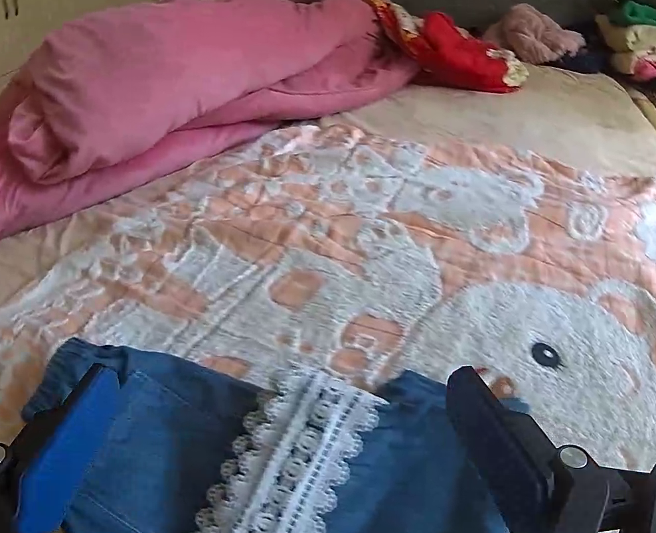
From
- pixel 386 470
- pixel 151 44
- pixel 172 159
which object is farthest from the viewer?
pixel 172 159

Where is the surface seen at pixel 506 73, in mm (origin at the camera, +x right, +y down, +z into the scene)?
(484, -499, 916)

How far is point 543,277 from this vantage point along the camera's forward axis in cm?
38.4

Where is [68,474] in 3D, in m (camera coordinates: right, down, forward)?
(-0.059, 0.050, 0.072)

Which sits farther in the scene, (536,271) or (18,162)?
(18,162)

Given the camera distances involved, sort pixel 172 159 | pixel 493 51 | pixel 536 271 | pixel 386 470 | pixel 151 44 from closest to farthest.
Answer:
pixel 386 470
pixel 536 271
pixel 151 44
pixel 172 159
pixel 493 51

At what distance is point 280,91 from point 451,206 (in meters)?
0.424

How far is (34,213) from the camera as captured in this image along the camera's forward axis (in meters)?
0.524

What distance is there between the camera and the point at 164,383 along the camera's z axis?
0.896 ft

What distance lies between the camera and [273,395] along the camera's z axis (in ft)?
0.843

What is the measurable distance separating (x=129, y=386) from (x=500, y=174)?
547mm

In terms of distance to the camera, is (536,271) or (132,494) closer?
(132,494)

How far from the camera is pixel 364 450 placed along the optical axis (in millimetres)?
247

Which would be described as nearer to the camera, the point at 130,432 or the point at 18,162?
the point at 130,432

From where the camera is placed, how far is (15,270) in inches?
18.00

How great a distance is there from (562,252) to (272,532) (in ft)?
1.328

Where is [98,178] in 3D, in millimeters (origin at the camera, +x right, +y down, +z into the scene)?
(-366, -141, 569)

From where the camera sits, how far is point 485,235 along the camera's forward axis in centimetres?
44.2

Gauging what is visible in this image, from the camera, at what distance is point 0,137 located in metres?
0.478

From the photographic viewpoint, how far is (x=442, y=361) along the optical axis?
0.315 metres

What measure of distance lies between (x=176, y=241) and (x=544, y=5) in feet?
6.336

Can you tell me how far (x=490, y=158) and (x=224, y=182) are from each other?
41.1 cm

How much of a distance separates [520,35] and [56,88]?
1567 millimetres
